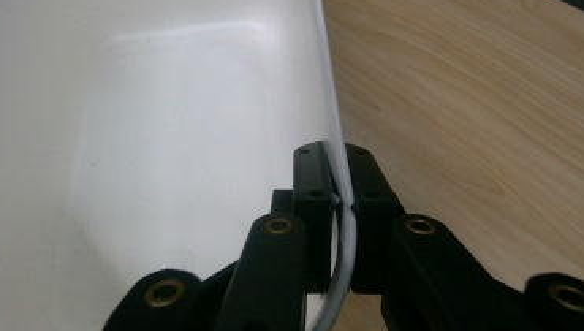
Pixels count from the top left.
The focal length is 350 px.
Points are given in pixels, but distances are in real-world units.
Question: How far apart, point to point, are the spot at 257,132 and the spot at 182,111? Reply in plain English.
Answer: The segment joining the spot at 257,132 and the spot at 182,111 has a length of 0.059 m.

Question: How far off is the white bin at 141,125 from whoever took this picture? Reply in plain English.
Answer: The white bin at 141,125 lies at roughly 0.251 m from the camera.

